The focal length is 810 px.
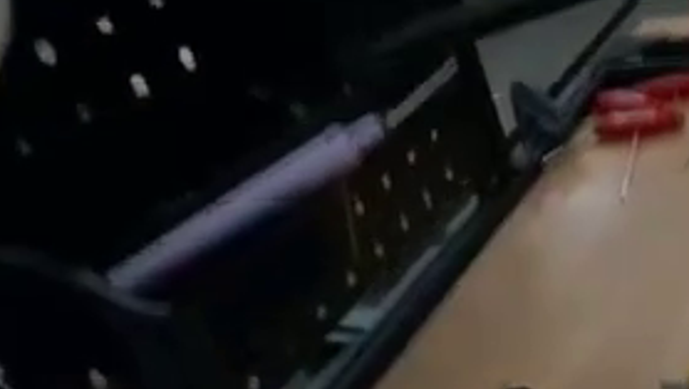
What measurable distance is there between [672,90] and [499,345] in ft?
1.117

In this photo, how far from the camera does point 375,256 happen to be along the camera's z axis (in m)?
0.529

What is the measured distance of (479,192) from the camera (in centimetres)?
62.9

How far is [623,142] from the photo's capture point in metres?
0.659

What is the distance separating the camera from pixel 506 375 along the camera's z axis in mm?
460

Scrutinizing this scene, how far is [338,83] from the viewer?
0.504m

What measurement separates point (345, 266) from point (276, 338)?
69 mm

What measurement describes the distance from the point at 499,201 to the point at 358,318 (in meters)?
0.177

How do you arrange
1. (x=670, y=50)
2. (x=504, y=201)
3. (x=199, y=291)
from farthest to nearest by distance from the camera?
(x=670, y=50), (x=504, y=201), (x=199, y=291)

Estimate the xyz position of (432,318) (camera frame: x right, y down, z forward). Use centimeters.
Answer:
(5.9, 8.4, 54.2)

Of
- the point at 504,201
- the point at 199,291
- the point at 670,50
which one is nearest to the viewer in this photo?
the point at 199,291

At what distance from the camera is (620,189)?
59.5 centimetres

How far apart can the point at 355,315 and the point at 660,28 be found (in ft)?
1.752

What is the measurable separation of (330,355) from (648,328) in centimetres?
19.3

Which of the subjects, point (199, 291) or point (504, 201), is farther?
point (504, 201)

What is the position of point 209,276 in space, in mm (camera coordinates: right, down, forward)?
(-43, 28, 280)

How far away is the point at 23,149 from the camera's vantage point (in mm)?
369

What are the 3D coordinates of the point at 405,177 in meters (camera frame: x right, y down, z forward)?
(0.042, -0.012, 0.553)

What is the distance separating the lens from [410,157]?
0.555m

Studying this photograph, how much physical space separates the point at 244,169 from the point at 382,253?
0.891 ft

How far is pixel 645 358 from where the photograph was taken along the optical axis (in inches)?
16.74

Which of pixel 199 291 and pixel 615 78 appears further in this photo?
pixel 615 78
